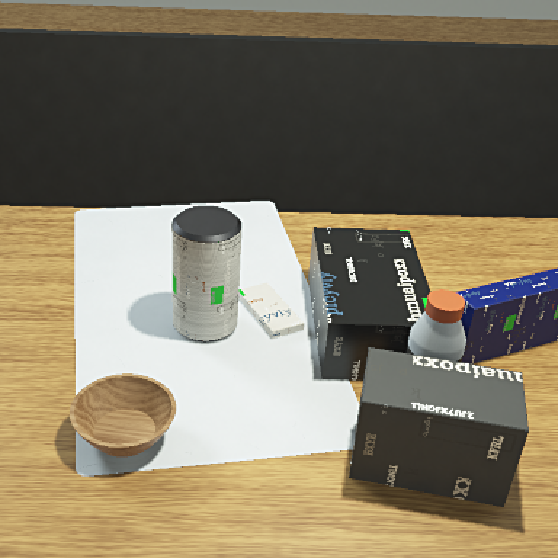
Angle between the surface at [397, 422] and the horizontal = 90°
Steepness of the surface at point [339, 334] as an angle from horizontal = 90°
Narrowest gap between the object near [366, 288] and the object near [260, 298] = 1 cm
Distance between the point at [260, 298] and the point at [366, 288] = 13 cm
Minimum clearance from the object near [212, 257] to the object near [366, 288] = 8 cm
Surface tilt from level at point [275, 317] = 0°
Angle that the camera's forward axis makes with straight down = 56°
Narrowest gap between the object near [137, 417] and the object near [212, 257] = 9 cm
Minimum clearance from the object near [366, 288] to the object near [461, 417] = 5 cm
